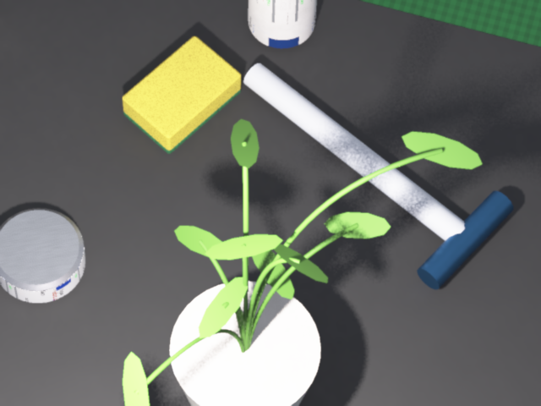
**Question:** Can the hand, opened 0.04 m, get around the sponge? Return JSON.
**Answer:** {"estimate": false}

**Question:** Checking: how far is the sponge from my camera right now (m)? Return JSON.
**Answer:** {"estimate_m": 2.13}

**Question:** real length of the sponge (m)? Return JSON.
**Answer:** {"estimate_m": 0.10}

